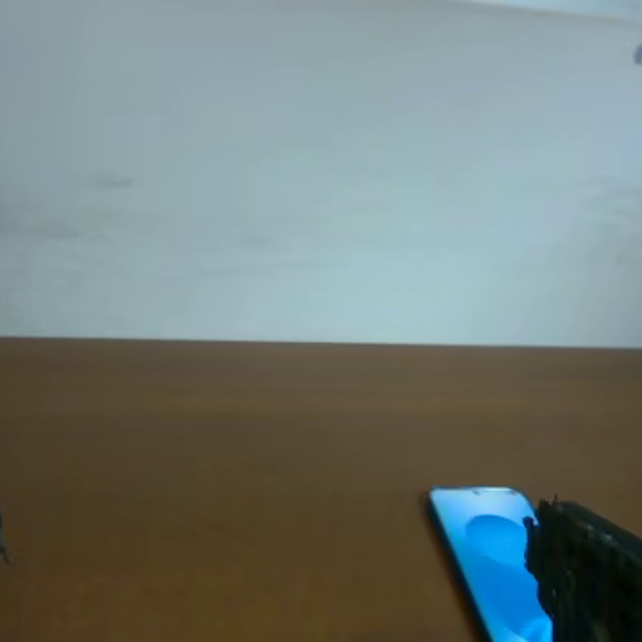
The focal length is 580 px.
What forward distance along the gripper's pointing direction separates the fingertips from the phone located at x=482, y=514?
Approximately 0.235 metres.
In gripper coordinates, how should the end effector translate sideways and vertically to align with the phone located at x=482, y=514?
Right: 0.146 metres, down: 0.229 metres.
